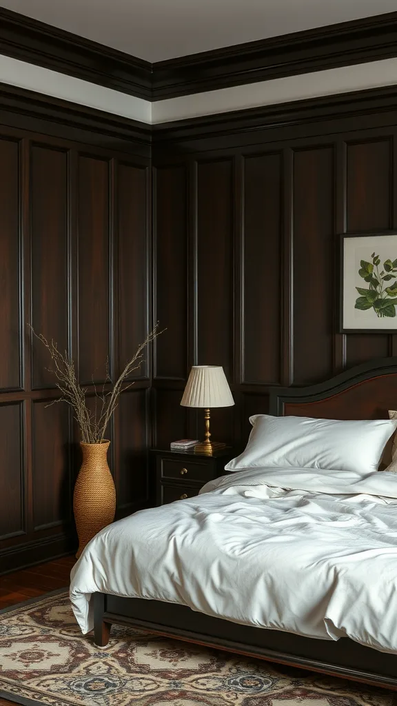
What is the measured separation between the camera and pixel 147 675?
3.20 metres

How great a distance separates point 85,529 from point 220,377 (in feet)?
4.06

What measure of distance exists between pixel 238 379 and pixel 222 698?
2.61 meters

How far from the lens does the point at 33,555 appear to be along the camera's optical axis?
15.9ft

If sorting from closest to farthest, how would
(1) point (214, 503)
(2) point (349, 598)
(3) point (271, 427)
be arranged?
(2) point (349, 598) → (1) point (214, 503) → (3) point (271, 427)

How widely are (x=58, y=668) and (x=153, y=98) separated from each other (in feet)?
12.6

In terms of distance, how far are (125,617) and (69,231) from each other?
99.8 inches

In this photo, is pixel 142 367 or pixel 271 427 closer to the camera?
pixel 271 427

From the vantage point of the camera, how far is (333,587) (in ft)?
9.33

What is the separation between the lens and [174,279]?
18.6 ft

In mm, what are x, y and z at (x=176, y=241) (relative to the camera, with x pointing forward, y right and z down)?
(5652, -152, -780)

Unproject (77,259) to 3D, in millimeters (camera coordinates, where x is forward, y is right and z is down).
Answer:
(5105, -766, -591)

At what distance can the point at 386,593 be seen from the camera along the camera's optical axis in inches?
108

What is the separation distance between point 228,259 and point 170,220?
22.4 inches

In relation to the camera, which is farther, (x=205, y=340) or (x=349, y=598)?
(x=205, y=340)

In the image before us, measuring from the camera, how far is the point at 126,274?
18.2ft

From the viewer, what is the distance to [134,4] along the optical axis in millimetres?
4344

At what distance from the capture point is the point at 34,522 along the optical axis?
4.88 metres

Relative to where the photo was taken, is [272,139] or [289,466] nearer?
[289,466]

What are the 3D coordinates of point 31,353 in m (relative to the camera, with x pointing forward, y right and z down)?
(4.79, -0.99, 0.00)

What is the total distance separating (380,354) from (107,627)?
229 cm

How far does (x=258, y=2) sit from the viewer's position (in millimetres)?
4309

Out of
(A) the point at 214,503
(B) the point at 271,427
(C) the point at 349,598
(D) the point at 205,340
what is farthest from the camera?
(D) the point at 205,340
